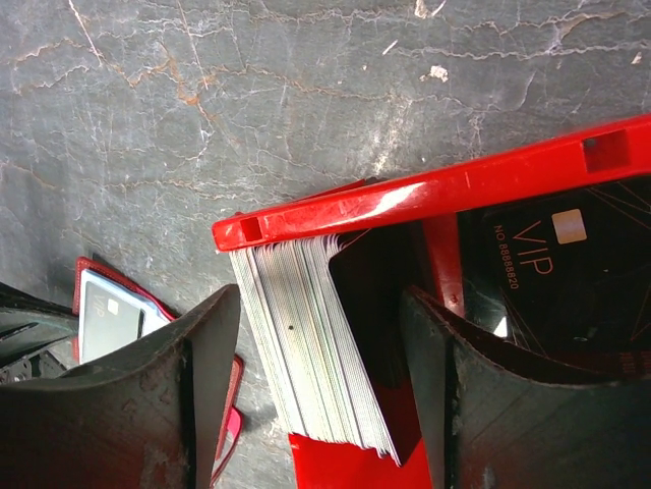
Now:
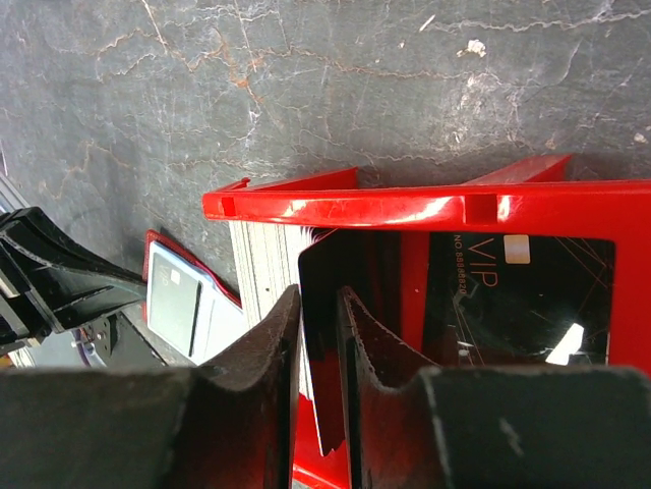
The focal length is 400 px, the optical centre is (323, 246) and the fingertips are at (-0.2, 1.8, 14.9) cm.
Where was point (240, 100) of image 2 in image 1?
[189, 118]
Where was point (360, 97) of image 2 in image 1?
[322, 117]
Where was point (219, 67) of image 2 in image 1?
[164, 83]
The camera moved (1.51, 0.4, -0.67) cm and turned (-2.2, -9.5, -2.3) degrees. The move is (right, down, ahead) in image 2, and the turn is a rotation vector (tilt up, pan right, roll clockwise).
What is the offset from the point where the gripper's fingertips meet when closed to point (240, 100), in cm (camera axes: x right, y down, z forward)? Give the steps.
In image 1: (189, 118)
Lens distortion: small
With the camera's turn undone = (189, 118) rotated by (2.2, 9.5, 2.3) degrees = (264, 102)
Shift in x = 264 - 240 = 24 px
Pixels from centre = 264 - 323 = -59 px
Depth = (focal length * move right - pixels from centre * move ahead) / shift = (400 * 1.51 - (-59) * (-0.67)) / 24 = (604 - 39.53) / 24 = 564.47 / 24 = 23.5 cm
Right of the camera = (x - centre x) * depth / focal length = (240 - 323) * 23.5 / 400 = -4.9 cm
Down from the camera = (y - centre y) * depth / focal length = (100 - 246) * 23.5 / 400 = -8.6 cm
From the fingertips = (right, down, depth) - fingertips = (-4.9, -8.6, 23.5) - (-0.2, 1.8, 14.9) = (-4.7, -10.4, 8.6) cm
Would closing now pinch that exact spot? no
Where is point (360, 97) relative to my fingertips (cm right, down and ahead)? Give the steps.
In image 1: (322, 117)
Lens distortion: small
With the camera's turn undone = (322, 117) rotated by (2.2, 9.5, 2.3) degrees = (395, 99)
Shift in x = 395 - 360 = 35 px
Pixels from centre = 395 - 323 = 72 px
Depth = (focal length * move right - pixels from centre * move ahead) / shift = (400 * 1.51 - 72 * (-0.67)) / 35 = (604 - (-48.24)) / 35 = 652.24 / 35 = 18.6 cm
Right of the camera = (x - centre x) * depth / focal length = (360 - 323) * 18.6 / 400 = 1.7 cm
Down from the camera = (y - centre y) * depth / focal length = (97 - 246) * 18.6 / 400 = -6.9 cm
From the fingertips = (right, down, depth) - fingertips = (1.7, -6.9, 18.6) - (-0.2, 1.8, 14.9) = (1.9, -8.7, 3.7) cm
Would closing now pinch that exact spot? no
